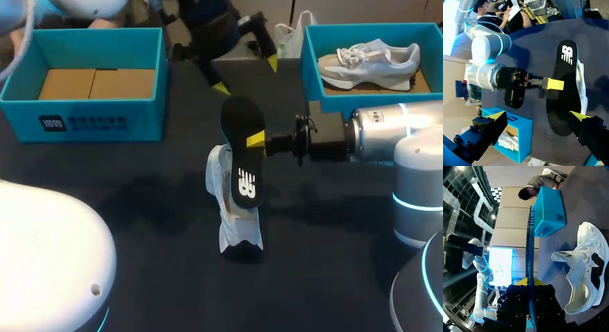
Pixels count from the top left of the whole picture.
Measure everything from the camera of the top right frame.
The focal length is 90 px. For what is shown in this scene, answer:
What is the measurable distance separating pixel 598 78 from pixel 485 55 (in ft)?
1.604

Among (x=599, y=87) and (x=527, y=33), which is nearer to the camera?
(x=599, y=87)

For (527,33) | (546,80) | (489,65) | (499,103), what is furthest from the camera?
(499,103)

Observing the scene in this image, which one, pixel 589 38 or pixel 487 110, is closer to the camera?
pixel 589 38

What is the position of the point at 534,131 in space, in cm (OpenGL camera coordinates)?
(4.2, -30.2, -48.5)

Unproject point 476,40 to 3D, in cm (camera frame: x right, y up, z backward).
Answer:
(-18.5, 14.8, -24.8)

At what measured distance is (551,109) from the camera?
201 millimetres

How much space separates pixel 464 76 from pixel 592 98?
83.14 inches

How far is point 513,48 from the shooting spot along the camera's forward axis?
635 mm

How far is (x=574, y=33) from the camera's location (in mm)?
370

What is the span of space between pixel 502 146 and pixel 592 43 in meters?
0.904

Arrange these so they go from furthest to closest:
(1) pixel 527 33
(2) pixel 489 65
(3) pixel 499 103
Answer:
1. (3) pixel 499 103
2. (1) pixel 527 33
3. (2) pixel 489 65

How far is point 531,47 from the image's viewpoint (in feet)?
1.742

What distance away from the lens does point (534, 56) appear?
51.4 cm

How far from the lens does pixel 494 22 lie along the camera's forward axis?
100.1 cm

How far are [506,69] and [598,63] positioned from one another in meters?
0.408

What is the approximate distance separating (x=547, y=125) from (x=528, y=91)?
23.4cm

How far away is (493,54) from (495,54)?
1.6 centimetres

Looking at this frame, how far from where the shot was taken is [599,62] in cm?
29.6

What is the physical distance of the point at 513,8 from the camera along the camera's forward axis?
97.8 cm

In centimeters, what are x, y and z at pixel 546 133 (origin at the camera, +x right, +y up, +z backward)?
(10.8, -30.2, -43.9)

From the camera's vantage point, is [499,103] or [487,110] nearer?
[487,110]

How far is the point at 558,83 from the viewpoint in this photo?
19.2 cm
